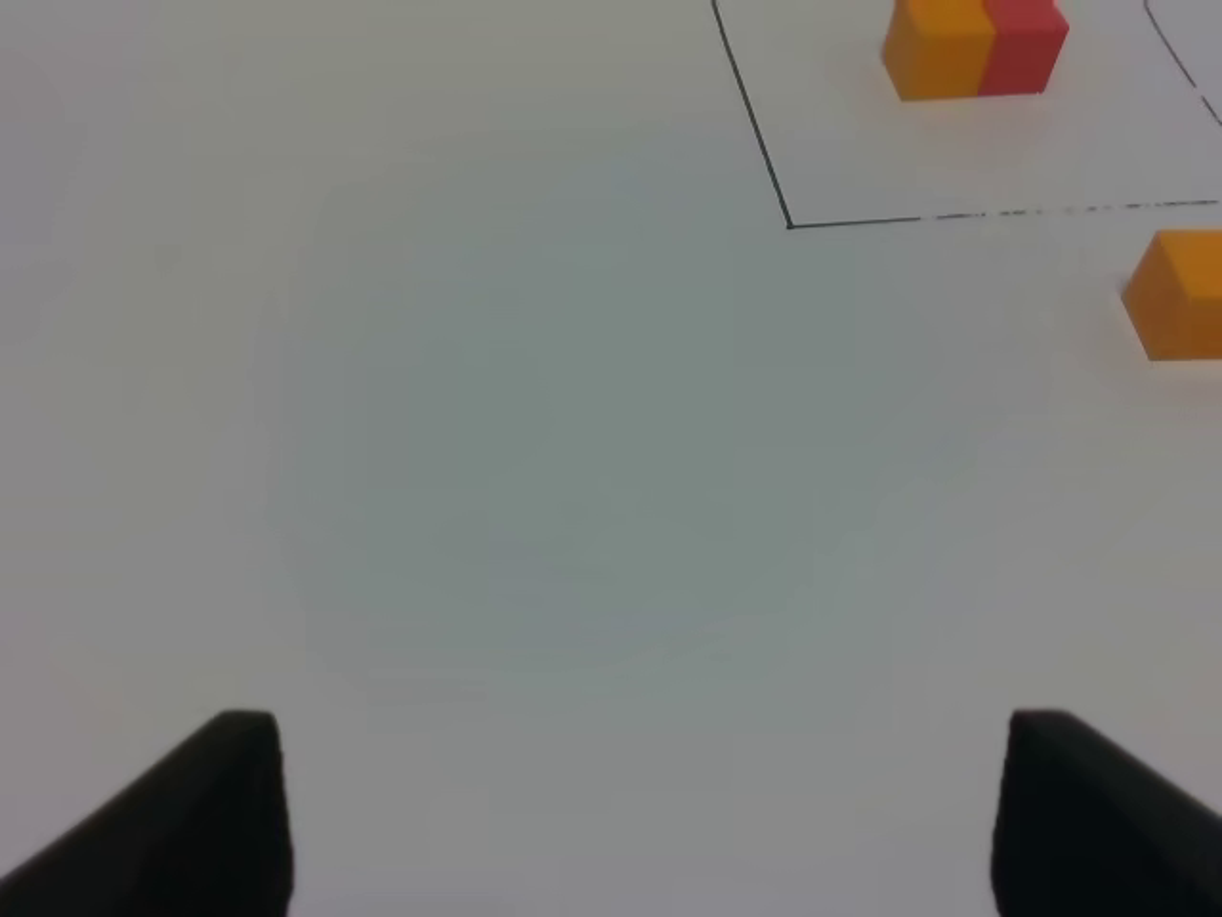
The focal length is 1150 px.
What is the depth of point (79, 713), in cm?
35.8
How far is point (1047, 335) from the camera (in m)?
0.492
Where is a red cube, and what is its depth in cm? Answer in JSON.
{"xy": [1033, 29], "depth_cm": 56.1}
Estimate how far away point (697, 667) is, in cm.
38.3
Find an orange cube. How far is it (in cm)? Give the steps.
Location: (1173, 295)
Endpoints: (1172, 232), (1172, 358)
Span in the image = 358 − 232 = 126 px
Physical span ≈ 5.2 cm
Distance from the camera = focal length × physical span ÷ span in the image = 1150 × 5.2 ÷ 126 = 47.5 cm
